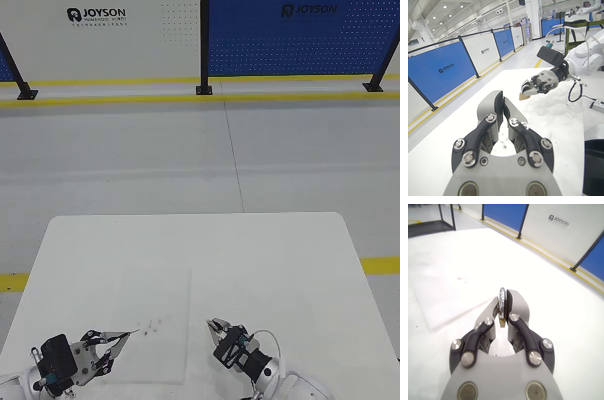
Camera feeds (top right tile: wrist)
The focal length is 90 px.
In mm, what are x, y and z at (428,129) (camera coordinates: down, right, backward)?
(509, -1264, -1362)

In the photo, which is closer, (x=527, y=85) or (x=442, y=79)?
(x=527, y=85)

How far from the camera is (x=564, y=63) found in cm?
27.4

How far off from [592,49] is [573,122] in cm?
23.4

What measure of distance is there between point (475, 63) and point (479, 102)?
250.8 cm

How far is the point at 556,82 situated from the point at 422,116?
233.2cm

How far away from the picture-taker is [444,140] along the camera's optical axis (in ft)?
1.18

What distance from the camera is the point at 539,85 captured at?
11.86 inches

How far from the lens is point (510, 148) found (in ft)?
0.88

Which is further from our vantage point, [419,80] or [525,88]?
[419,80]

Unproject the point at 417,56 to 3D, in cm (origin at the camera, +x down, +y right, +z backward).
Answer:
(-76.4, -161.7, -150.3)

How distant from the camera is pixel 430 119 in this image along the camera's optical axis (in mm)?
1545

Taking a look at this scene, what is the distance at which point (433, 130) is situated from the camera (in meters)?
0.43

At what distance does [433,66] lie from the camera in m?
1.75

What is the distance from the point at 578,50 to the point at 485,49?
3197 millimetres

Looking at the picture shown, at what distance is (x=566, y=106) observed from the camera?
343 millimetres

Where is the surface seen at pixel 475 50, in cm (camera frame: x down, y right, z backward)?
(-141.4, -90.2, -263.0)

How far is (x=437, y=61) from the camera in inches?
71.34

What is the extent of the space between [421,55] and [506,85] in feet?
6.49

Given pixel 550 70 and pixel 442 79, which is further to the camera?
pixel 442 79

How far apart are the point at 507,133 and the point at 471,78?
8.874 ft
